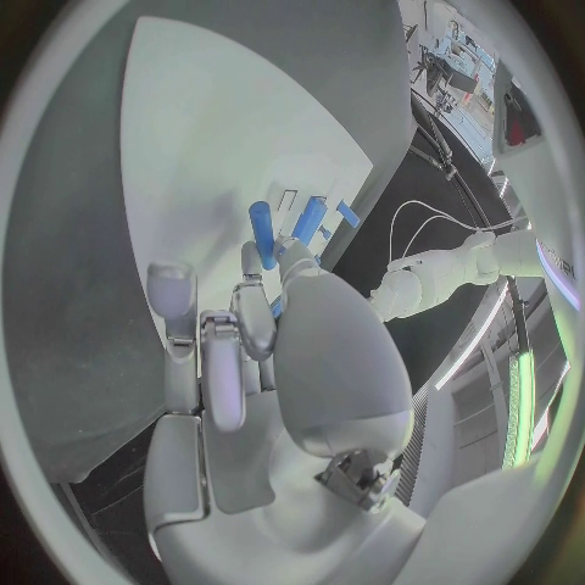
The distance from the camera to the point at (159, 402) exceeds that to the point at (213, 126) by 17.1 cm.
The straight-line distance between the point at (217, 154) and the point at (159, 402) is 35.7 cm.
From the lens, the point at (330, 111) is about 11.7 cm away.
In the real scene, the point at (361, 191) and the point at (330, 111) are separated by 27.3 cm, point to point.
